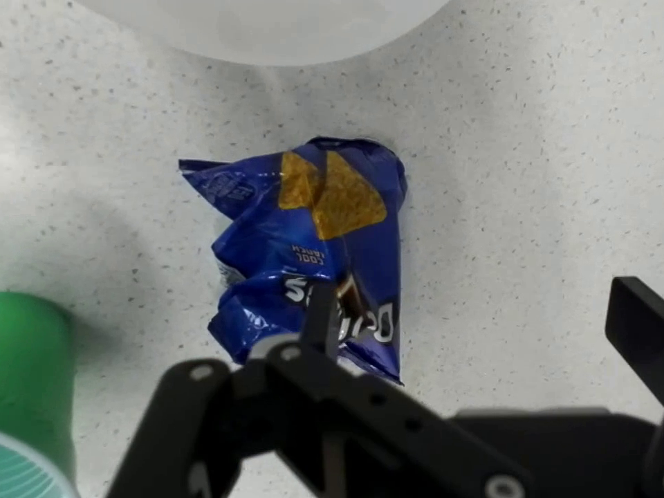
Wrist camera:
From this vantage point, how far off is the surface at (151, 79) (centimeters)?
23.6 centimeters
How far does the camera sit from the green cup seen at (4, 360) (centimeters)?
18.5 centimeters
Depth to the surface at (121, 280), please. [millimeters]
264 millimeters
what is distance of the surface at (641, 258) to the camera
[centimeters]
36.8 centimeters
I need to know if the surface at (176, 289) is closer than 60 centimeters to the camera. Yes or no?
yes
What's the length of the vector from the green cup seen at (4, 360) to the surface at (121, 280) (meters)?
0.082 meters
